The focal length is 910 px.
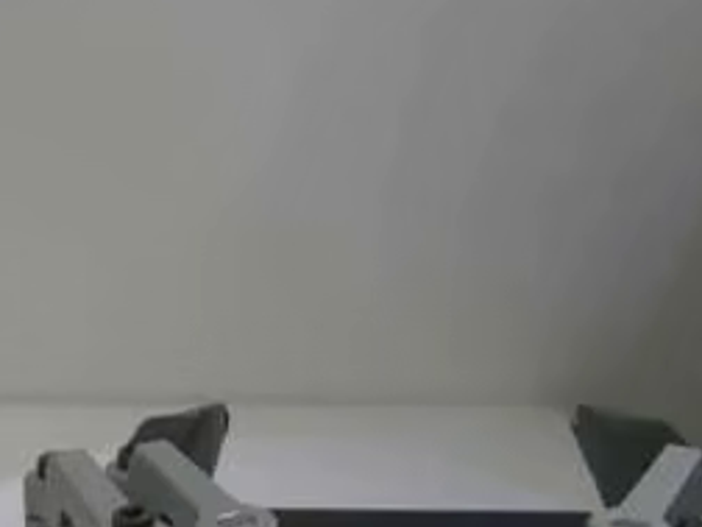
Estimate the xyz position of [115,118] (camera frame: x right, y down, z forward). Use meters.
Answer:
(-0.169, -0.104, 0.650)

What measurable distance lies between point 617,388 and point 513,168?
0.206m

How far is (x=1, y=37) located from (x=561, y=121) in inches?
16.53

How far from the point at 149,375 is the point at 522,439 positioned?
277 millimetres

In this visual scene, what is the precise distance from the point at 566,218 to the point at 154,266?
1.060 feet

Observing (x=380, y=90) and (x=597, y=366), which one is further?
(x=597, y=366)

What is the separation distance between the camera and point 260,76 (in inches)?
26.08

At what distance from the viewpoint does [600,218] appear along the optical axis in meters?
0.732

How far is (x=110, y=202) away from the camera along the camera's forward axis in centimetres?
66.0

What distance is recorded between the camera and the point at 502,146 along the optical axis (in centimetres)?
70.6

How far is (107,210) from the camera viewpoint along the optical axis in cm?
66.0

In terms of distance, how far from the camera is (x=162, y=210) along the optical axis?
0.667 m

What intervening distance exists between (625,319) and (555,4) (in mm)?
261

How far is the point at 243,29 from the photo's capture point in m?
0.654

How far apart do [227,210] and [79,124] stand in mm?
122

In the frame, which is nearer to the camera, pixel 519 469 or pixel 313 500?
pixel 313 500

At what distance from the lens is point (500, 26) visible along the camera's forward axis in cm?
68.9

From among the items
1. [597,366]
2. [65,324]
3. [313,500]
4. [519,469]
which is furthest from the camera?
[597,366]

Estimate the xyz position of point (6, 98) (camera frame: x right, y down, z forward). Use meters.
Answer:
(-0.242, -0.116, 0.635)

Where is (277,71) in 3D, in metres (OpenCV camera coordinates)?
(-0.054, -0.142, 0.664)

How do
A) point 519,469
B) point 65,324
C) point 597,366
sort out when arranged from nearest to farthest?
point 519,469
point 65,324
point 597,366

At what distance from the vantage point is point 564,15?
69.7cm

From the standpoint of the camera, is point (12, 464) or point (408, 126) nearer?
point (12, 464)
